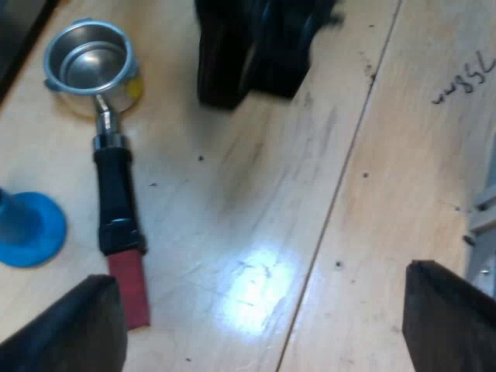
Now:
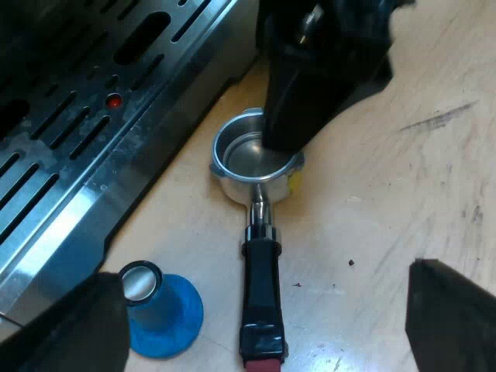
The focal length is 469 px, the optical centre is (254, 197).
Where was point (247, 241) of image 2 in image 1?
[96, 151]
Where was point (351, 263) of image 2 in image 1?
[201, 158]
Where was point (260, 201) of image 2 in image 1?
[103, 111]
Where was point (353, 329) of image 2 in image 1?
[206, 215]
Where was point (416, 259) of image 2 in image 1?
[257, 145]
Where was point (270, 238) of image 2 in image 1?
[117, 145]
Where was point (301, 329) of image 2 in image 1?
[160, 222]
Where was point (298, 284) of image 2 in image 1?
[154, 184]
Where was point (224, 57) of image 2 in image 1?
out of view
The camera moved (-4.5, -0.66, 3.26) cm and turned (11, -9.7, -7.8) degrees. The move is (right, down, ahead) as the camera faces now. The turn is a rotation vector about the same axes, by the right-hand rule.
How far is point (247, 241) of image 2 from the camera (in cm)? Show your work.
Match in image 1: (96, 151)
Lens distortion: small
Corrected for the turn = (96, 151) rotated by (-11, 9.7, 7.8) degrees = (182, 226)
Parallax in x = 182 - 247 = -65 px
Pixels from centre = 182 - 254 = -72 px
Depth = (focal length · move right - pixels from centre · move ahead) / parallax = (469 · (-4.5) - (-72) · 3.26) / (-65) = (-2110.5 - (-234.72)) / (-65) = -1875.78 / (-65) = 28.9 cm
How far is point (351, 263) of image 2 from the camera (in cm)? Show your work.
Match in image 1: (201, 158)
Lens distortion: small
Corrected for the turn = (201, 158) rotated by (-11, 9.7, 7.8) degrees = (280, 247)
Parallax in x = 280 - 351 = -71 px
Pixels from centre = 280 - 254 = 26 px
Depth = (focal length · move right - pixels from centre · move ahead) / parallax = (469 · (-4.5) - 26 · 3.26) / (-71) = (-2110.5 - 84.76) / (-71) = -2195.26 / (-71) = 30.9 cm
